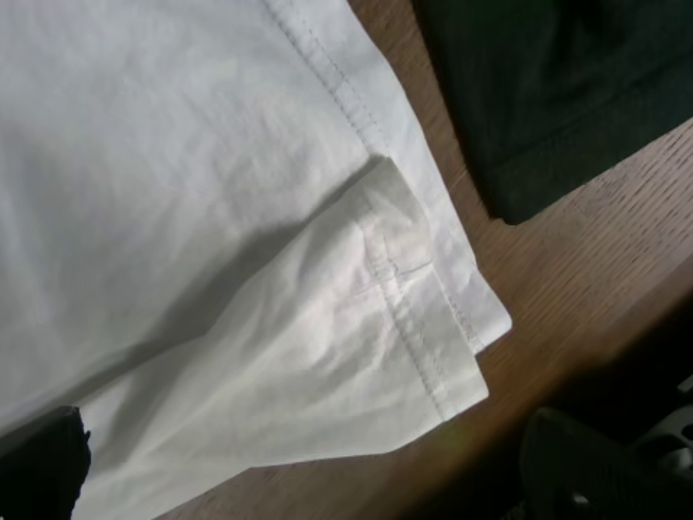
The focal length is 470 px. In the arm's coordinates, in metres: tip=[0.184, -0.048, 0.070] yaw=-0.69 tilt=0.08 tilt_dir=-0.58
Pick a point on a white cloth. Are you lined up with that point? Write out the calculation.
White cloth: at (150, 250)
Going straight down, the gripper lands at: (288, 269)
Offset right in the image ≈ -0.048 m
Offset up in the image ≈ 0.006 m
Image right, in the arm's axes = (cos(yaw), sin(yaw)) = (cos(-0.69), sin(-0.69)) = (0.771, -0.637)
Image up, in the arm's axes = (-sin(yaw), cos(yaw)) = (0.637, 0.771)
Move = offset right × image right + offset up × image up = -0.048 × (0.771, -0.637) + 0.006 × (0.637, 0.771) = (-0.033, 0.035) m
New position = tip + move = (0.184, -0.048) + (-0.033, 0.035) = (0.151, -0.013) m
Length of the move = √((-0.033)² + 0.035²) = 0.048 m
Lined up (within 0.02 m)? 0.048 ≥ 0.02, so no
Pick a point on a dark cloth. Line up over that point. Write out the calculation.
Dark cloth: at (576, 77)
Going straight down, the gripper lands at: (288, 269)
Offset right in the image ≈ 0.092 m
Offset up in the image ≈ 0.064 m
Image right, in the arm's axes = (cos(yaw), sin(yaw)) = (cos(-0.69), sin(-0.69)) = (0.771, -0.637)
Image up, in the arm's axes = (-sin(yaw), cos(yaw)) = (0.637, 0.771)
Move = offset right × image right + offset up × image up = 0.092 × (0.771, -0.637) + 0.064 × (0.637, 0.771) = (0.112, -0.009) m
New position = tip + move = (0.184, -0.048) + (0.112, -0.009) = (0.296, -0.057) m
Length of the move = √(0.112² + (-0.009)²) = 0.112 m
Lined up to begin with (within 0.02 m)? 0.112 ≥ 0.02, so no
